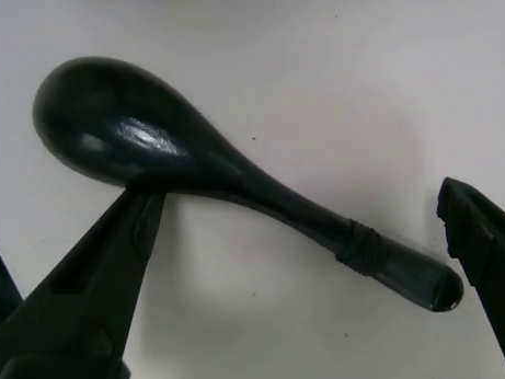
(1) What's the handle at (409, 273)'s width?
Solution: Around 1.3 centimeters, I'd say.
